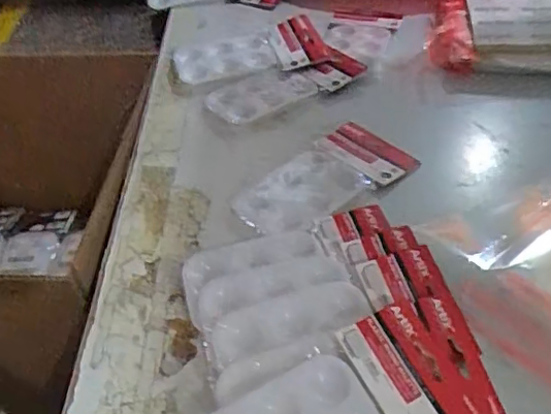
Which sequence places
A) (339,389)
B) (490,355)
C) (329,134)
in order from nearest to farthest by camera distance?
(339,389), (490,355), (329,134)

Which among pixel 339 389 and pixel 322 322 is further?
pixel 322 322

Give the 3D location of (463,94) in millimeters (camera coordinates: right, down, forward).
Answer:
(226, -134, 702)

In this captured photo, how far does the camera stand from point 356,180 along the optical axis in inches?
23.02

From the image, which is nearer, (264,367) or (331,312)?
(264,367)

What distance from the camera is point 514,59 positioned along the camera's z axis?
0.706m

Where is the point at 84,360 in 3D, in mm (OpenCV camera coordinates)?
(-151, 122, 455)

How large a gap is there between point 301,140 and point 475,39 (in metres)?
0.284

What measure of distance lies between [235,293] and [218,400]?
0.098m

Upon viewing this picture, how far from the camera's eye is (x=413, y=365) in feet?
1.340

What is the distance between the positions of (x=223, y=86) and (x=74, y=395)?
415 mm

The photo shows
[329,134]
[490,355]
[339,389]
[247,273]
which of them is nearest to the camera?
[339,389]

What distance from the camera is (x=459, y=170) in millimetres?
596

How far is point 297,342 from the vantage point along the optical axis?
16.64 inches

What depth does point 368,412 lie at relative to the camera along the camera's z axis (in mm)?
388

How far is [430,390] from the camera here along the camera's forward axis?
1.310 ft

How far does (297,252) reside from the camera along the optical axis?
19.79 inches

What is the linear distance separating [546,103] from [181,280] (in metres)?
0.479

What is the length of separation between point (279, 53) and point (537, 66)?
1.035 feet

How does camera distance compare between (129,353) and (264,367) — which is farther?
(129,353)

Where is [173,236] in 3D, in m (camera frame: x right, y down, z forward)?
(-0.097, 0.029, 0.553)

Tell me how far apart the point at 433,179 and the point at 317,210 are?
0.441 feet

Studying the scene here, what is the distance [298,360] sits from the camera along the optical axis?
0.405 m
